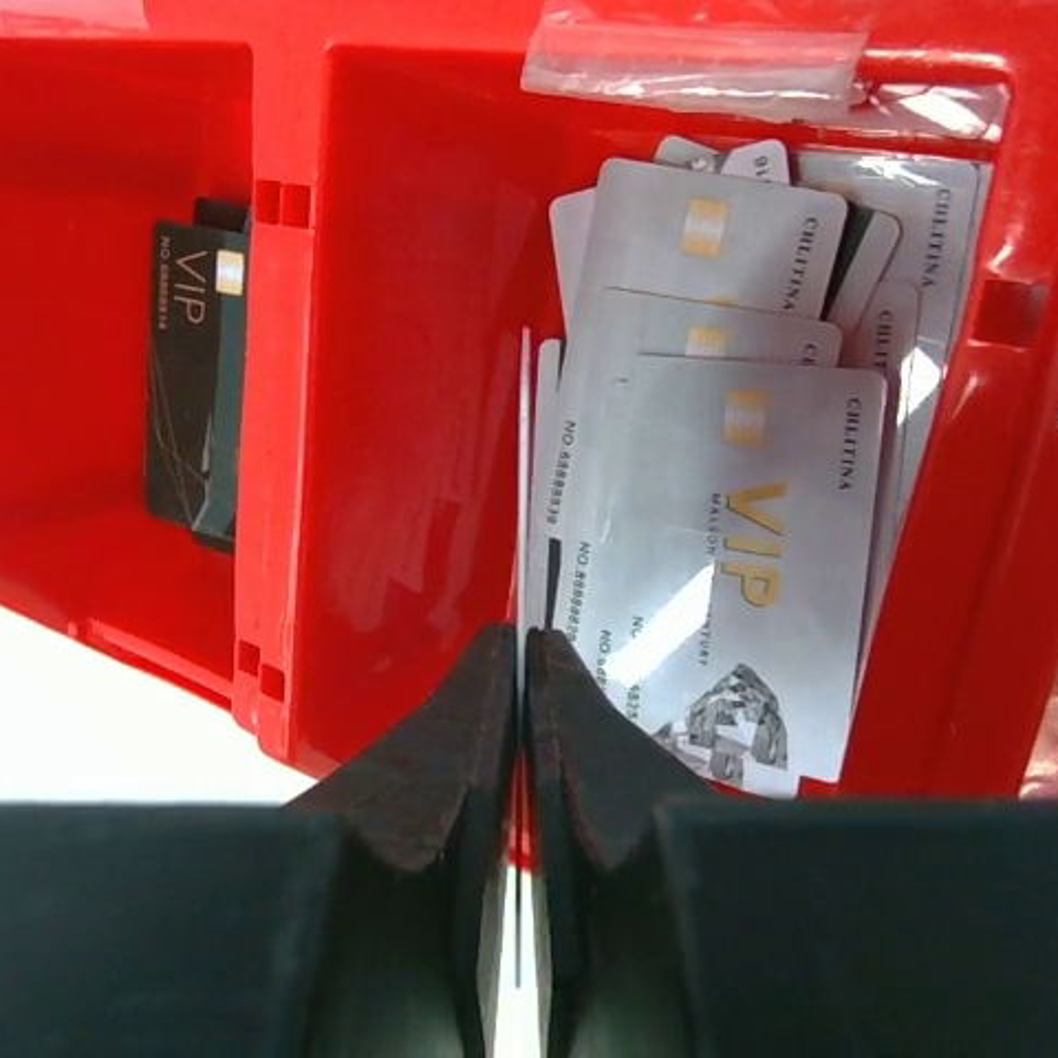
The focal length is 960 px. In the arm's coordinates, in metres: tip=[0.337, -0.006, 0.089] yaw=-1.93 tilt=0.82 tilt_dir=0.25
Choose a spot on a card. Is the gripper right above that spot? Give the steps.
Card: at (710, 622)
Spot straight below the gripper: (691, 548)
Gap right in the picture: about 0.006 m
Gap up in the picture: about -0.016 m
Picture right, in the arm's axes = (cos(yaw), sin(yaw)) = (cos(-1.93), sin(-1.93)) = (-0.352, -0.936)
Picture up, in the arm's axes = (-sin(yaw), cos(yaw)) = (0.936, -0.352)
Move = gap right * picture right + gap up * picture up = 0.006 * (-0.352, -0.936) + (-0.016) * (0.936, -0.352) = (-0.017, 0.000) m
Goal = tip + move = (0.337, -0.006) + (-0.017, 0.000) = (0.320, -0.006) m
Distance to move = sqrt((-0.017)^2 + 0.000^2) = 0.017 m
Lined up (within 0.02 m)? 0.017 < 0.02, so yes
